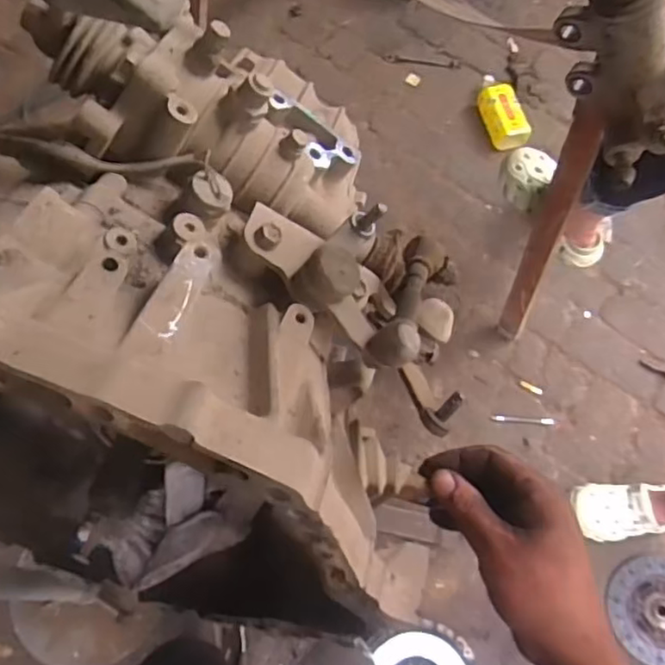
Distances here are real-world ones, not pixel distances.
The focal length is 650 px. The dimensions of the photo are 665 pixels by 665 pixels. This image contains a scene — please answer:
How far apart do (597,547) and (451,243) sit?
2.370ft

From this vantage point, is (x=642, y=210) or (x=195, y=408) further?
(x=642, y=210)

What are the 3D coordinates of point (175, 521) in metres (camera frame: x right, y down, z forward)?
(-0.119, 0.143, 0.495)

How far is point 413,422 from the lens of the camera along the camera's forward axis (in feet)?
4.53

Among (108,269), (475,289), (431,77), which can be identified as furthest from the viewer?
(431,77)

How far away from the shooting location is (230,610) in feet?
1.59

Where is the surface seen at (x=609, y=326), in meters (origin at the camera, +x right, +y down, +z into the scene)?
(0.624, -0.015, 1.451)

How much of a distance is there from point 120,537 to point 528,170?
38.44 inches

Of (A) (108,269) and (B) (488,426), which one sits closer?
(A) (108,269)

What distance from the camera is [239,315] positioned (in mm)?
382

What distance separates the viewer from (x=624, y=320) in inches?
58.69

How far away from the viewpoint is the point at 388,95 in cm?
164.5

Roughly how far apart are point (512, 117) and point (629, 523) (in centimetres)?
92.4

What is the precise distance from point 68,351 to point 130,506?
10.72 inches

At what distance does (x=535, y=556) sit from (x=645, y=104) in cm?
26.3

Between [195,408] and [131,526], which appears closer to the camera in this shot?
[195,408]

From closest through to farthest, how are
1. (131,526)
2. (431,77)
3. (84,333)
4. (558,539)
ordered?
(84,333)
(558,539)
(131,526)
(431,77)

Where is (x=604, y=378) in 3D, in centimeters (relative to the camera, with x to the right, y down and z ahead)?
(59.7, 10.1, 141.7)

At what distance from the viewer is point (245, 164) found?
15.98 inches

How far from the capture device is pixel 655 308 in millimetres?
1470

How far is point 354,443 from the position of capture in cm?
43.9

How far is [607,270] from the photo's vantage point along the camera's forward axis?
1.52 metres

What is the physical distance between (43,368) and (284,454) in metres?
0.10
